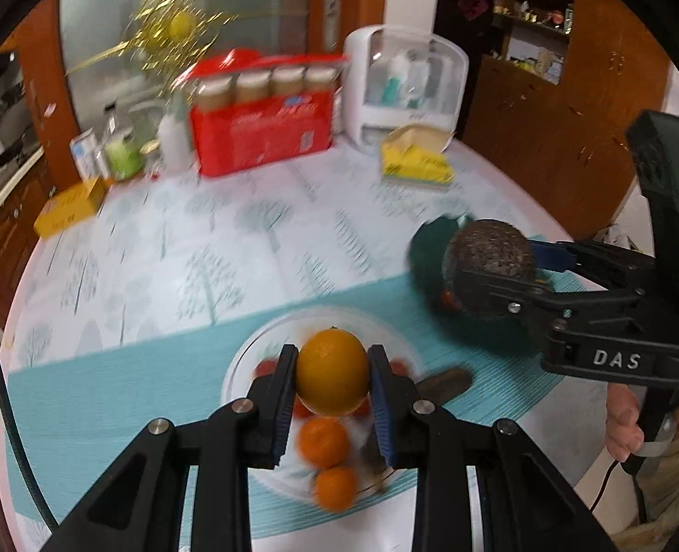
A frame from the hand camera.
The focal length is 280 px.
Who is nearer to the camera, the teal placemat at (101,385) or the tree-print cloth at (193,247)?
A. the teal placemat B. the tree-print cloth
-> A
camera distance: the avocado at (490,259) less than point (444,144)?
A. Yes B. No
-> A
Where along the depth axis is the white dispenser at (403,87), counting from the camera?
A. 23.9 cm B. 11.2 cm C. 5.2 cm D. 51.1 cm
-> D
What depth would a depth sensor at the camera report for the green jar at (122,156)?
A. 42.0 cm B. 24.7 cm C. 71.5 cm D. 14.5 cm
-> A
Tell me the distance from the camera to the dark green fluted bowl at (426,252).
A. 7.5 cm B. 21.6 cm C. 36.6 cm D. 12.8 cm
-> C
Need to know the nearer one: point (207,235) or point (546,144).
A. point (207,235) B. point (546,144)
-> A
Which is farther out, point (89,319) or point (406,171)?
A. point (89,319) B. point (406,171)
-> B
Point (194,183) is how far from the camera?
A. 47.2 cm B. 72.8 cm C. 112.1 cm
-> A
